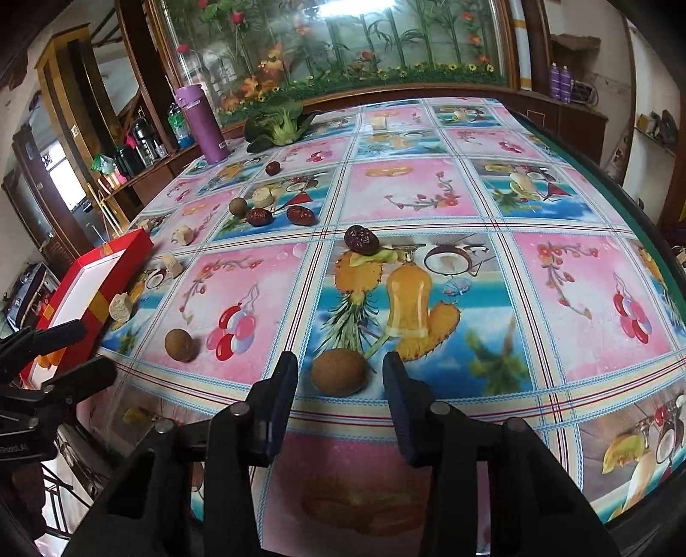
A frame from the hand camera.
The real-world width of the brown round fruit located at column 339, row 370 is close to 2.6 centimetres.
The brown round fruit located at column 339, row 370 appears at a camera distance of 11.5 centimetres.
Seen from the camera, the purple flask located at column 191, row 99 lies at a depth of 40.5 centimetres.
